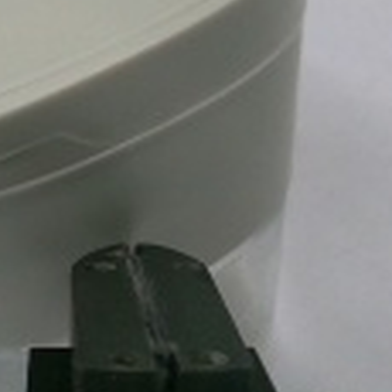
- how far away is the jug located at [36, 104] from the point at [325, 291]
I need it in inches.
- approx 4.6 inches
- Can you see whether the point at [352, 318] or the jug located at [36, 104] is farther from the camera?
- The point at [352, 318] sits farther back.
- The point at [49, 373] — depth, in inches?
- 3.4 inches from the camera.
- Check whether the distance from the camera to the point at [21, 291] is below 9 inches. (yes/no)
- yes
- Give me the range from the camera to the point at [281, 281]. I need it in inches.
- It's roughly 7.7 inches from the lens.
- how far is it the point at [49, 373] to the point at [352, 318]
I need it in inches.
- Roughly 4.7 inches.
